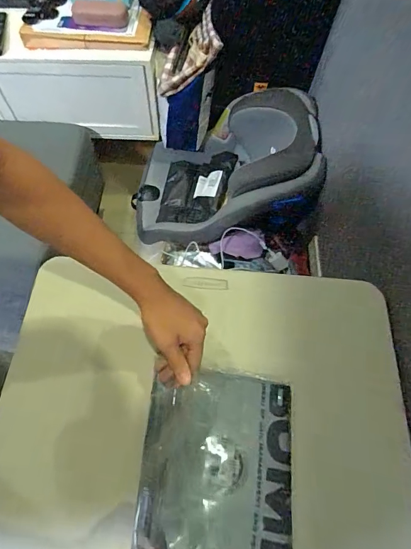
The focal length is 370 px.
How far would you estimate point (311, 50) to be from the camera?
1.008m

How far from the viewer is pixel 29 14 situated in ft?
3.121

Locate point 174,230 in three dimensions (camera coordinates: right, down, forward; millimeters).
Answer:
(-103, -150, 1173)

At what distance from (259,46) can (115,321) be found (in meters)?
0.925

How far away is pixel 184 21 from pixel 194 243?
26.65 inches

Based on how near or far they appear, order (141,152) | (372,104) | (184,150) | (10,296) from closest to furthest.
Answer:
(372,104), (10,296), (184,150), (141,152)

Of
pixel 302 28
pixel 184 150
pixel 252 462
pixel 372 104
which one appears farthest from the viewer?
pixel 184 150

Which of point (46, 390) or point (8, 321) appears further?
point (8, 321)

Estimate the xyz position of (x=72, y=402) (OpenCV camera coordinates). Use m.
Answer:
(-0.202, 0.185, 0.575)

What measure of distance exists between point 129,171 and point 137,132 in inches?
10.86

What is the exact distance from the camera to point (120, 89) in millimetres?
1082

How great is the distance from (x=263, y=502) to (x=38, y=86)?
1.211 m

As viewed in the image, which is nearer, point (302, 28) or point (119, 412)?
point (119, 412)

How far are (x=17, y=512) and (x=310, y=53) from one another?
1.215 metres

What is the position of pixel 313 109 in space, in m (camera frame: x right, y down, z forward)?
(0.317, -0.490, 1.045)

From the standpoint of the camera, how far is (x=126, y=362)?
0.586 m

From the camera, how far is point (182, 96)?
116.2 cm

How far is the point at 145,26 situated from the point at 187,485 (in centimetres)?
113.3

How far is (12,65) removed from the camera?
3.261 ft

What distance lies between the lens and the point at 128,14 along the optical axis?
38.50 inches

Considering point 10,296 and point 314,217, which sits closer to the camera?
point 314,217

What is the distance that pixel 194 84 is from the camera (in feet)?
3.656

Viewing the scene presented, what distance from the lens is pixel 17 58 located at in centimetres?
97.7
